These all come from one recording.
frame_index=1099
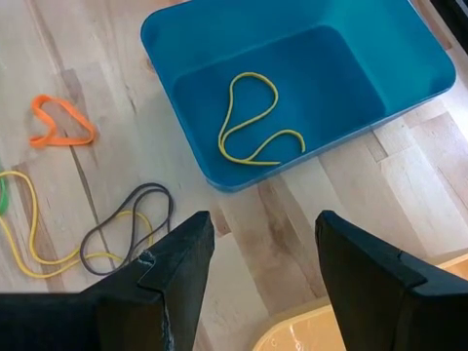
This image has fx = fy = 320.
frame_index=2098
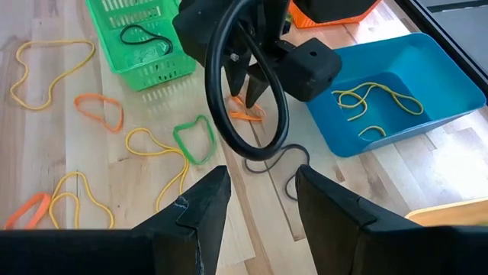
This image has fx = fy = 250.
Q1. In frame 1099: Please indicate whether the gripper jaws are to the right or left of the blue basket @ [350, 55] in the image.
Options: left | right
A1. left

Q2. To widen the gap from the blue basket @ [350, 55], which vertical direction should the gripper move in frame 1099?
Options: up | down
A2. down

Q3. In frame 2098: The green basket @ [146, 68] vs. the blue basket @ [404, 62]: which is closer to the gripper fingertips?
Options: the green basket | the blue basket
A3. the green basket

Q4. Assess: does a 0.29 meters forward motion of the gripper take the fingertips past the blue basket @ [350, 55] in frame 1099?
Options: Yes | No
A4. Yes

